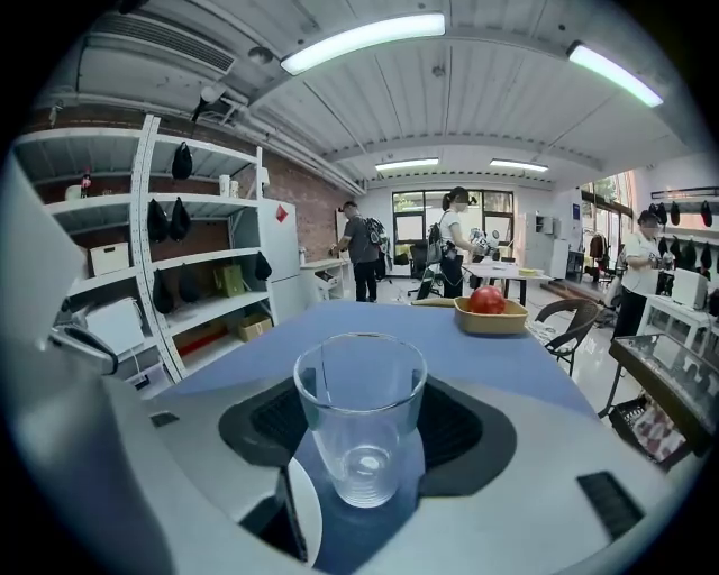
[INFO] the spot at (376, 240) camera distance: 2375 millimetres
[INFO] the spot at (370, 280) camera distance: 2774 millimetres
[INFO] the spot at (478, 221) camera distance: 3944 millimetres
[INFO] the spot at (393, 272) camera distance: 4913 millimetres
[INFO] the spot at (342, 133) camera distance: 2209 millimetres
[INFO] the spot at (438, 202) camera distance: 4236 millimetres
